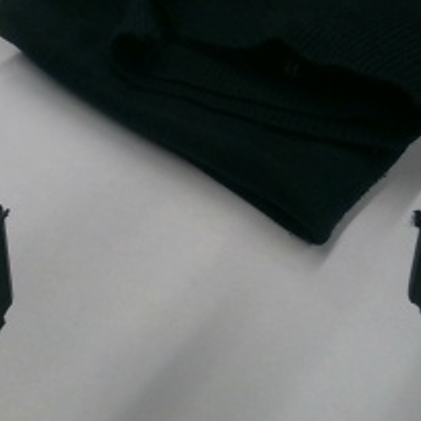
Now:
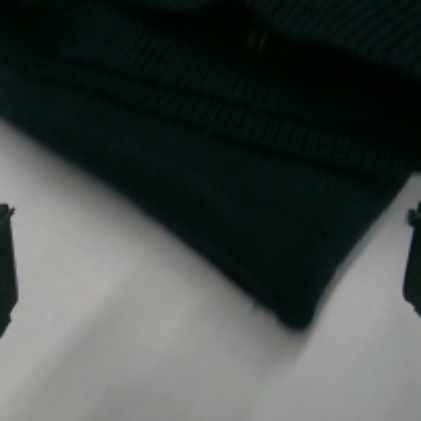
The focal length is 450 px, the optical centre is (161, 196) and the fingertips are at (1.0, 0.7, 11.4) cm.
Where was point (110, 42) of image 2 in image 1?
[190, 68]
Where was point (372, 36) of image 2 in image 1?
[368, 61]
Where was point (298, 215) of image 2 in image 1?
[321, 174]
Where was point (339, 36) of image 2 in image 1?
[346, 62]
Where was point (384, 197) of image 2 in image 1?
[380, 163]
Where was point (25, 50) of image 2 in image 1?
[135, 71]
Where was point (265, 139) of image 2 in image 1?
[298, 128]
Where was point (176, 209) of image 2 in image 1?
[237, 171]
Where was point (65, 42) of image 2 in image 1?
[160, 67]
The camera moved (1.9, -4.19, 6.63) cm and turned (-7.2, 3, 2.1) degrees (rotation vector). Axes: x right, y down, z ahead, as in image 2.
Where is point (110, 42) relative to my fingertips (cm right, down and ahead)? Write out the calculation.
In image 1: (190, 68)
Lens distortion: small
Without the rotation = (190, 68) rotated by (7.2, -3, -2.1) degrees = (161, 4)
Parallax in x = 161 - 110 = 51 px
Pixels from centre = 161 - 161 = 0 px
Depth = (focal length * move right - pixels from centre * move ahead) / parallax = (450 * 1.9 - 0 * 6.63) / 51 = (855 - 0) / 51 = 855 / 51 = 16.8 cm
Right of the camera = (x - centre x) * depth / focal length = (110 - 161) * 16.8 / 450 = -1.9 cm
Down from the camera = (y - centre y) * depth / focal length = (42 - 196) * 16.8 / 450 = -5.7 cm
Offset = (right, down, depth) - fingertips = (-1.9, -5.7, 16.8) - (1.0, 0.7, 11.4) = (-2.9, -6.4, 5.4) cm
Between the fingers? no
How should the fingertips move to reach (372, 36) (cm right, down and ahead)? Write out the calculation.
In image 1: (368, 61)
Lens distortion: small
Without the rotation = (368, 61) rotated by (7.2, -3, -2.1) degrees = (343, -7)
Parallax in y = -7 - 36 = -43 px
Pixels from centre = -7 - 196 = -203 px
Depth = (focal length * move down - pixels from centre * move ahead) / parallax = (450 * (-4.19) - (-203) * 6.63) / (-43) = (-1885.5 - (-1345.89)) / (-43) = -539.61 / (-43) = 12.5 cm
Right of the camera = (x - centre x) * depth / focal length = (372 - 161) * 12.5 / 450 = 5.9 cm
Down from the camera = (y - centre y) * depth / focal length = (36 - 196) * 12.5 / 450 = -4.4 cm
Offset = (right, down, depth) - fingertips = (5.9, -4.4, 12.5) - (1.0, 0.7, 11.4) = (4.9, -5.1, 1.1) cm
Between the fingers? no
